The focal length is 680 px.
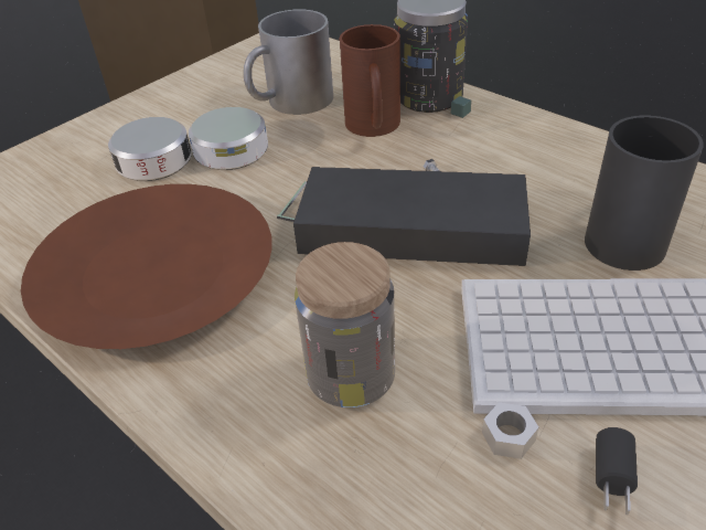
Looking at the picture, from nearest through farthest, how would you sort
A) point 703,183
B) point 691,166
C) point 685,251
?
point 691,166 → point 685,251 → point 703,183

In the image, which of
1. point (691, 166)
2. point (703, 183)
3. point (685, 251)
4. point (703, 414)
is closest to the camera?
point (703, 414)

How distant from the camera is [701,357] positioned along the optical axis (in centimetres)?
49.8

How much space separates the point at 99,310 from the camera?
0.58 m

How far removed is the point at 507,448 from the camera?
0.46m

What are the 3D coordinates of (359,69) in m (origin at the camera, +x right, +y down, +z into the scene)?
(0.007, -0.211, 0.727)

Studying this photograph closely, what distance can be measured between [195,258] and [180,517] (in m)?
1.02

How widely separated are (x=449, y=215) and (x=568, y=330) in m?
0.15

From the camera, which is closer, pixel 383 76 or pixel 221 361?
pixel 221 361

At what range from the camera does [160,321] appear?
0.56 m

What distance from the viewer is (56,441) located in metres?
1.62

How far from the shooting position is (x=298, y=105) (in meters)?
0.82

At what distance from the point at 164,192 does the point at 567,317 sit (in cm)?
40.9

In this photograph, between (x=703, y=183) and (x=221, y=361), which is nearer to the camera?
(x=221, y=361)

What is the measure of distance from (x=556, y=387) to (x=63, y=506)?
1.35 meters

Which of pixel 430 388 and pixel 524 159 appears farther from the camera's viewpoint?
pixel 524 159

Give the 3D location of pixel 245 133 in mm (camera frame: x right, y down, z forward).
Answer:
(-117, -143, 733)

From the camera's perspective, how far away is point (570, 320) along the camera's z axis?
531 millimetres

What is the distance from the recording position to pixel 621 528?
0.42 meters

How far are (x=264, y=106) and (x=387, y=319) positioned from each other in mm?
476

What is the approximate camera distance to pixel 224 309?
0.56 m

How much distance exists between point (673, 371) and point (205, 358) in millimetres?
355

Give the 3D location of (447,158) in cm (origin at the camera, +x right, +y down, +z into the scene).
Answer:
(10.3, -11.6, 73.9)
